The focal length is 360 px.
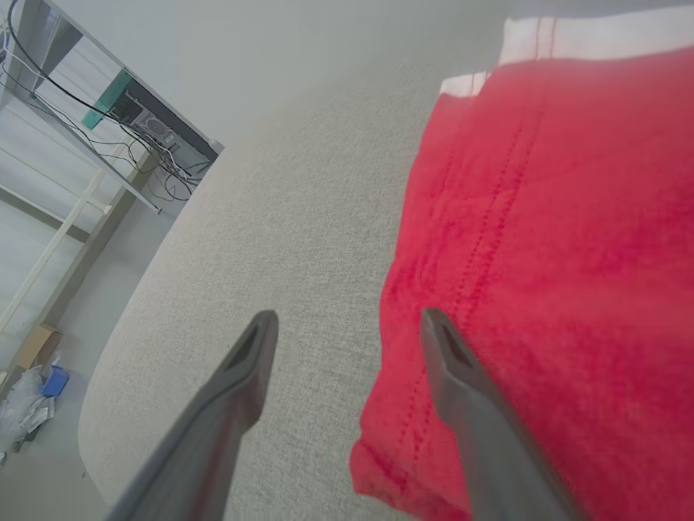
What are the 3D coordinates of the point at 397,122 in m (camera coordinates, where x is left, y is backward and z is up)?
(-0.039, -0.277, 0.108)

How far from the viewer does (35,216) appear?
166.1 centimetres

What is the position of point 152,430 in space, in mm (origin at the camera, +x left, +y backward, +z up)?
(140, -248, -122)

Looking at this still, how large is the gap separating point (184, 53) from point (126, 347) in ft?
2.070

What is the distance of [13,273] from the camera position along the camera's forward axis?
5.362ft

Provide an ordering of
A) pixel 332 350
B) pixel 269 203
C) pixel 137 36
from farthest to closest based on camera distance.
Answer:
pixel 137 36, pixel 269 203, pixel 332 350

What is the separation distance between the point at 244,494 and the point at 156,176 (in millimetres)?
1726

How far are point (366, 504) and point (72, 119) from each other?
5.163ft

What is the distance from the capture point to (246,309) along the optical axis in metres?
0.252

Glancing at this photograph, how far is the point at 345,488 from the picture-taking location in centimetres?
14.4

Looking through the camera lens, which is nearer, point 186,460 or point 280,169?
point 186,460

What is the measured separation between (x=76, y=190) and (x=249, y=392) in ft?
7.102

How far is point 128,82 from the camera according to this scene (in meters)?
1.066

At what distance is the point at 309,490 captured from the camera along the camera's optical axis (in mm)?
154

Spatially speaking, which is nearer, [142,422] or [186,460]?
[186,460]

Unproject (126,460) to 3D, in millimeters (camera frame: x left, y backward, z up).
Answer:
(165, -257, -150)

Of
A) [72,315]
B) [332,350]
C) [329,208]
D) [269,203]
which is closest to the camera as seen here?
[332,350]

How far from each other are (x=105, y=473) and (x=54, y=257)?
192.8 cm

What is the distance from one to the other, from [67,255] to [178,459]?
2181 mm

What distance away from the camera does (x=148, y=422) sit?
259mm

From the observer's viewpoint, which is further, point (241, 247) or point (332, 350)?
point (241, 247)

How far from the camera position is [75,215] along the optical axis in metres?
1.709

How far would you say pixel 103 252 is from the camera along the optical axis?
1.737m
